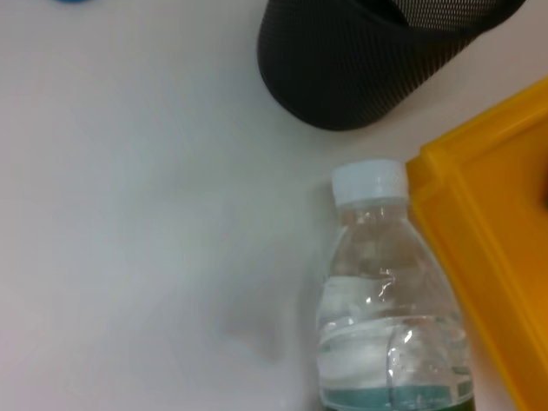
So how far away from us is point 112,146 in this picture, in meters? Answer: 0.236 meters
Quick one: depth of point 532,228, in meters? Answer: 0.265 meters
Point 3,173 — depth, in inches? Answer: 8.9 inches
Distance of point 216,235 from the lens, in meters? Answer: 0.237 meters
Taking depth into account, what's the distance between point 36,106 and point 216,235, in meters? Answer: 0.096 meters
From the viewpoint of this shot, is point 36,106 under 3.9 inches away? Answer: No
